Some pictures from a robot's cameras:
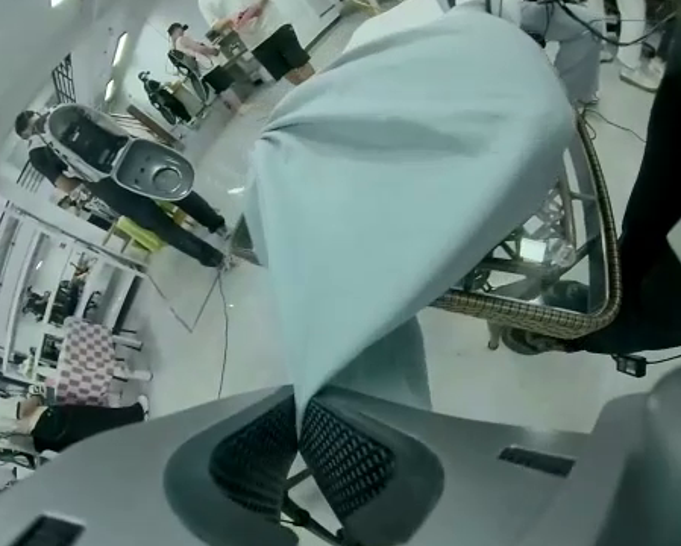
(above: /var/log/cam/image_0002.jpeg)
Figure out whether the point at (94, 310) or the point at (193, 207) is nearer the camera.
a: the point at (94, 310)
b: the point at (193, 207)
b

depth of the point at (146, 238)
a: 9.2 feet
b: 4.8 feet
b

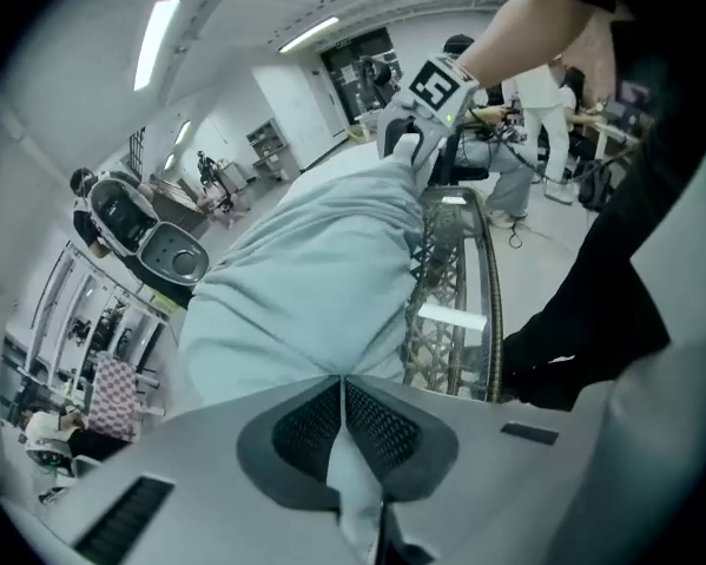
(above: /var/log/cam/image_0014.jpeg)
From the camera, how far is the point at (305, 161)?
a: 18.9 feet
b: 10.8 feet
b

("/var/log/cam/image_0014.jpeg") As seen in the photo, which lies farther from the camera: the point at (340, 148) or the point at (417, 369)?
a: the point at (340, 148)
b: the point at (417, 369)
a

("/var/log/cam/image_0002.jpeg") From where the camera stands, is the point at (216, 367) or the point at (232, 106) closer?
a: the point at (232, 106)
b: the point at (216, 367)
b

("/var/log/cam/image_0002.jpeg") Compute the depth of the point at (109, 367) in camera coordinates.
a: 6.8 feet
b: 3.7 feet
b

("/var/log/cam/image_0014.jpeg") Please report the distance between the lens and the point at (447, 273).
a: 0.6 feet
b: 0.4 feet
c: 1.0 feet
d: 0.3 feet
c

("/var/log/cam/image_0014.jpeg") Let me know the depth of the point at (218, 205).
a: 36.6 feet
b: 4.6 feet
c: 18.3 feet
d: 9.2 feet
d

